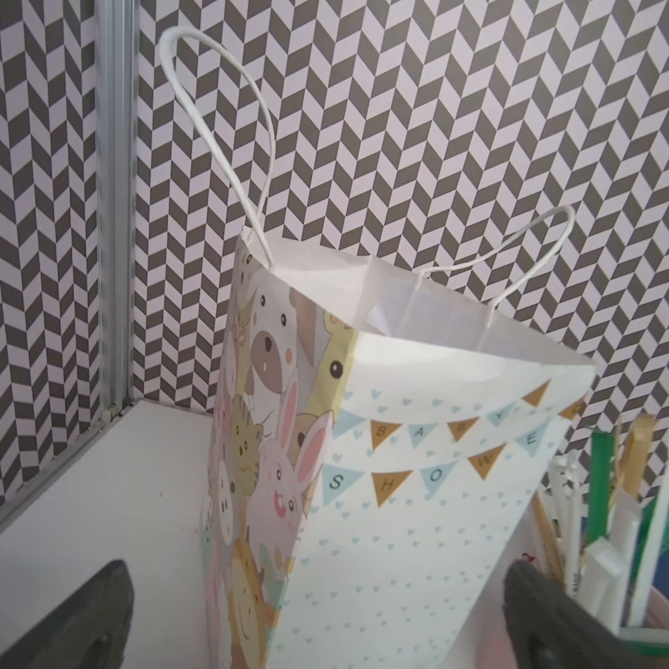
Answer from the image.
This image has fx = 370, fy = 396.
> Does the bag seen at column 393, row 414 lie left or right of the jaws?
right
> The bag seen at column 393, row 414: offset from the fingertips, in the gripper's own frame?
right: 29 mm, up: 21 mm, forward: 35 mm
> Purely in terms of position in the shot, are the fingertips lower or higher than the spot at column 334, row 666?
higher
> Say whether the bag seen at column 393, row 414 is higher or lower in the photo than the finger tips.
higher
